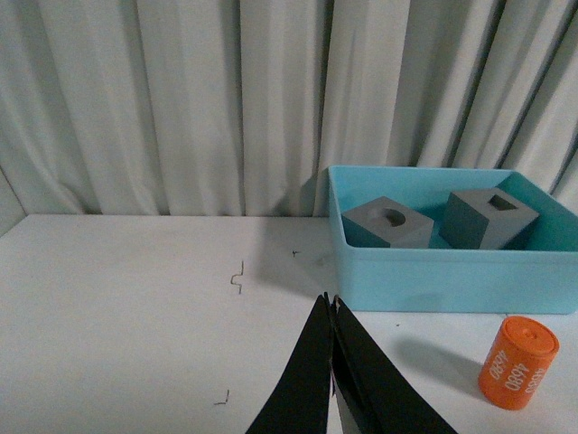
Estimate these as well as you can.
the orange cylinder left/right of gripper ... Right.
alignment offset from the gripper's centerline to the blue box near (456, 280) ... Right: 0.19 metres, then down: 0.20 metres.
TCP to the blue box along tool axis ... 0.25 metres.
